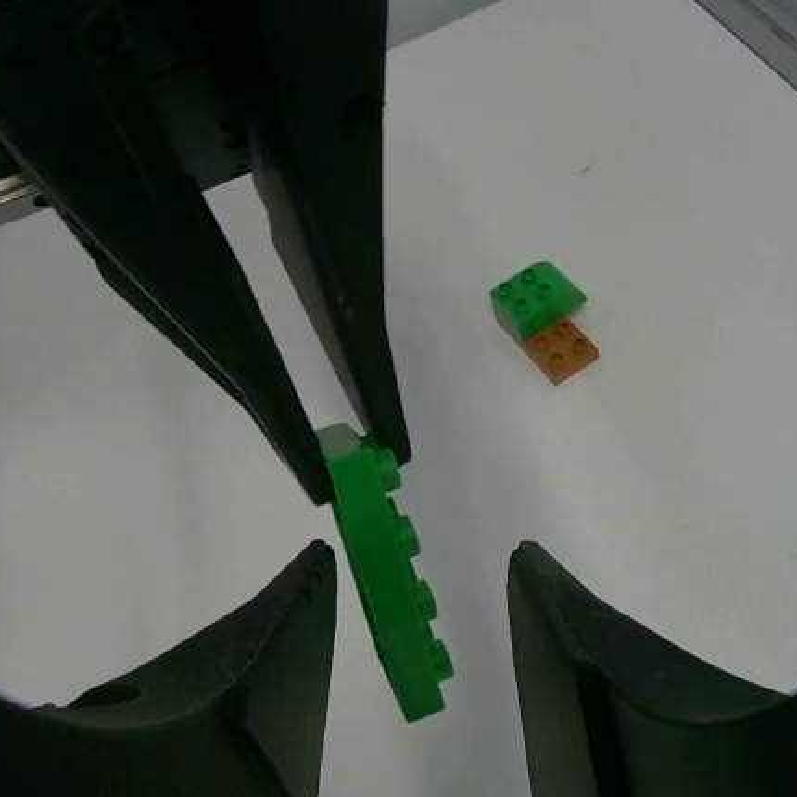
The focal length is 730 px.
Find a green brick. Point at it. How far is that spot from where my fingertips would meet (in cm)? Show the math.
Where the fingertips would meet: pixel (421, 564), depth: about 14.9 cm
Green brick: pixel (540, 295), depth: about 41.7 cm
Ahead = object depth - fingertip depth = 41.7 - 14.9 = 26.8 cm
Right of the fingertips: about 6.4 cm
Down from the fingertips: about -11.2 cm
Distance = sqrt(ahead^2 + right^2 + down^2) = sqrt(26.8^2 + 6.4^2 + (-11.2)^2) = 29.7 cm
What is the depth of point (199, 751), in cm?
6.0
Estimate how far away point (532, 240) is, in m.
0.48
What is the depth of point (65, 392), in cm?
51.1
